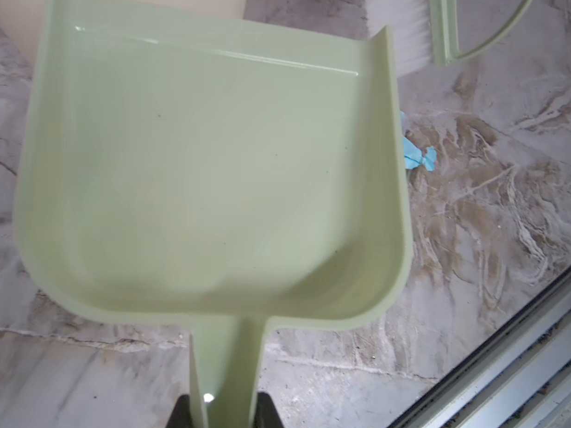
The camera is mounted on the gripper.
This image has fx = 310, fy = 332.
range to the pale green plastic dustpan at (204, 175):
0.116m
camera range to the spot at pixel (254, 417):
0.076m
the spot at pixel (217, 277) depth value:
0.108m
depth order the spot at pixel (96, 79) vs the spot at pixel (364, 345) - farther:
the spot at pixel (364, 345)
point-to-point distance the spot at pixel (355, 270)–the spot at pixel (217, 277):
0.050m
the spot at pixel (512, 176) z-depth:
0.373m
